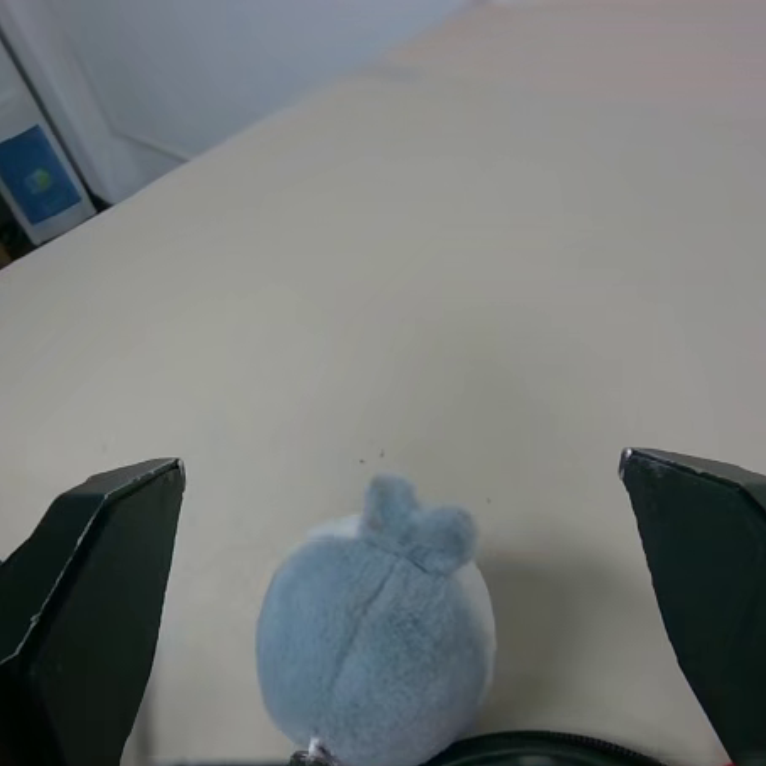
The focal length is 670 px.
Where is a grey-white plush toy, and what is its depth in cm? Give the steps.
Location: (377, 623)
Endpoints: (275, 575), (489, 682)
Apparent size = √((489 − 275)² + (682 − 575)²) = 239 px
Real size ≈ 6.7 cm
Depth = focal length × real size ÷ apparent size = 670 × 6.7 ÷ 239 = 18.8 cm
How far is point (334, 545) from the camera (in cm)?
19.1
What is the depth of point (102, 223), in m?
0.604
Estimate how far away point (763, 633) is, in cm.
7.0
